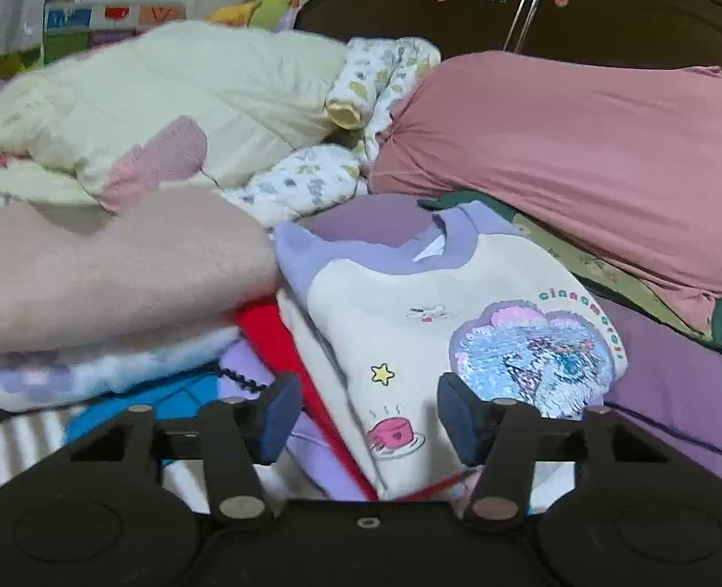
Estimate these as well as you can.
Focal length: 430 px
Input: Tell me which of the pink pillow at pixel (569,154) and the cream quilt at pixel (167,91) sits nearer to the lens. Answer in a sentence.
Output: Measured from the camera, the closer of the pink pillow at pixel (569,154) and the cream quilt at pixel (167,91) is the pink pillow.
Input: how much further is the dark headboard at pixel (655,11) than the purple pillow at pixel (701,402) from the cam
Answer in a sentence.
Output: The front-to-back separation from the purple pillow at pixel (701,402) back to the dark headboard at pixel (655,11) is 20.3 cm.
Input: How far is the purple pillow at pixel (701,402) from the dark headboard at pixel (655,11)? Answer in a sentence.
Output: distance from the purple pillow at pixel (701,402) to the dark headboard at pixel (655,11) is roughly 60.8 cm
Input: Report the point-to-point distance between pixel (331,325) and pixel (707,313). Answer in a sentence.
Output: Taking depth into account, pixel (331,325) and pixel (707,313) are 35.8 cm apart.
